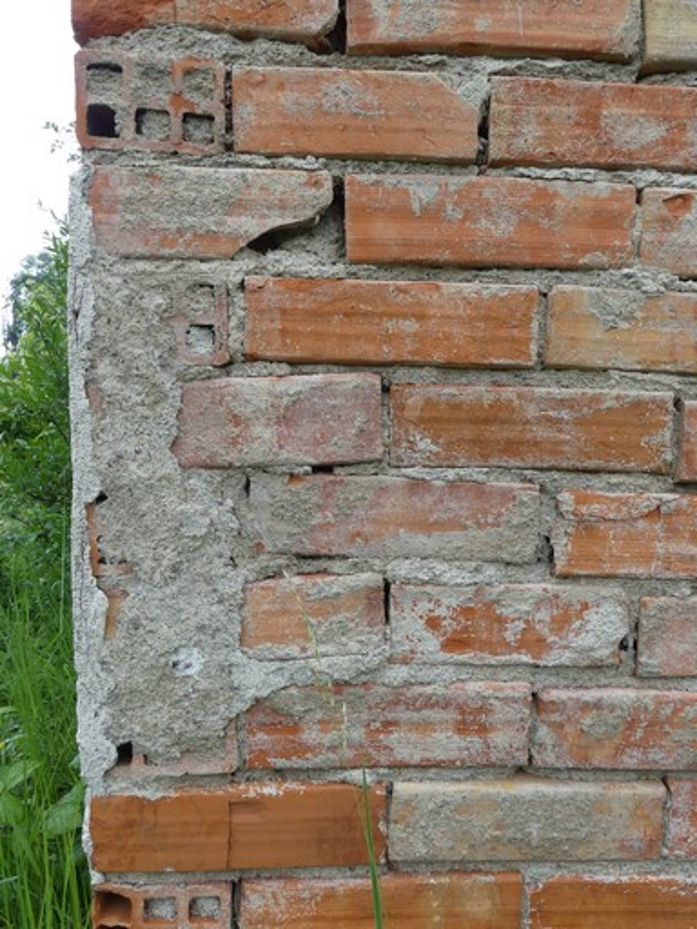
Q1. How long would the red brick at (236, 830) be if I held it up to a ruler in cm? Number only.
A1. 24.8

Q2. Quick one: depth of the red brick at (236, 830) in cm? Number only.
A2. 110.7

